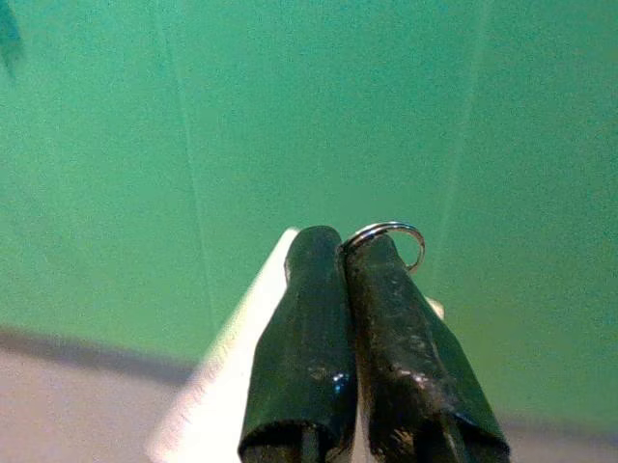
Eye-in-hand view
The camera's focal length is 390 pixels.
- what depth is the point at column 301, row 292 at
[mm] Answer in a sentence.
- The point at column 301, row 292 is at a depth of 66mm.
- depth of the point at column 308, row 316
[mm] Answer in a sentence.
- The z-distance from the camera to the point at column 308, row 316 is 61mm.
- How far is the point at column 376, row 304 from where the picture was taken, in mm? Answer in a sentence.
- The image puts the point at column 376, row 304 at a depth of 66mm.
